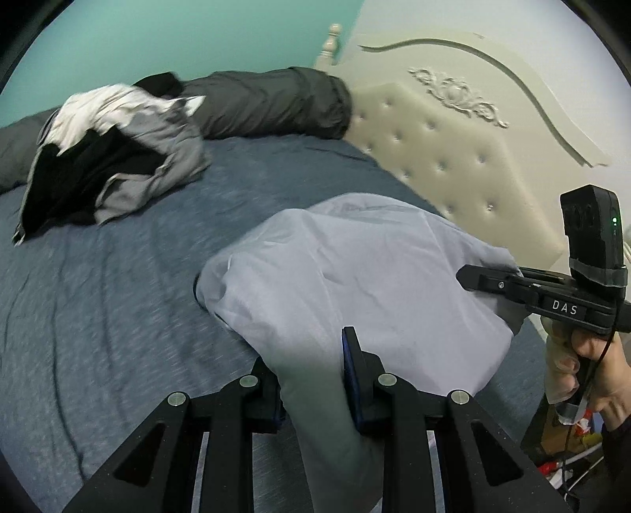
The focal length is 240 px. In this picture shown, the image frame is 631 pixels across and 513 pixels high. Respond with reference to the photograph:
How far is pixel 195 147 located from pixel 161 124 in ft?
0.450

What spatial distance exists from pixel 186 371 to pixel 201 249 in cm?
21.3

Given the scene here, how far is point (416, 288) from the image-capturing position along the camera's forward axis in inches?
5.84

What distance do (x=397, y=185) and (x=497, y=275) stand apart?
656 mm

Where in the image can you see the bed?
(99,316)

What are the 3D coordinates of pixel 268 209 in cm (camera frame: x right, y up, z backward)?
(-10.4, 12.8, -50.7)

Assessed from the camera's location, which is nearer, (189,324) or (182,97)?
(189,324)

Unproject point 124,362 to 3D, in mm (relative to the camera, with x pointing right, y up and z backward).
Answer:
(-240, -116, -215)

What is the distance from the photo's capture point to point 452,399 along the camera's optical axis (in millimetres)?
64

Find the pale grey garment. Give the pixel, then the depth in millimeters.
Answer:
(355, 276), 140 millimeters

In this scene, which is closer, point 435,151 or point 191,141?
point 191,141

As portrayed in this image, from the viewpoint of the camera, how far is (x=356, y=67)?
73.4 cm

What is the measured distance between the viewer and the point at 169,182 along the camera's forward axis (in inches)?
17.09

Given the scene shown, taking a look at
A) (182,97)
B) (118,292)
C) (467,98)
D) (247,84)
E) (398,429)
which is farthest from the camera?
(247,84)

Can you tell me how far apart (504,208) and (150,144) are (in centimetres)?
89.5

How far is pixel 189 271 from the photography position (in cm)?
34.8

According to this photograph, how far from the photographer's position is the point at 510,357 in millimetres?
370

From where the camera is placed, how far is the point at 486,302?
0.149 meters

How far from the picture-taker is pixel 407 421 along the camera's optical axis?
0.056 m
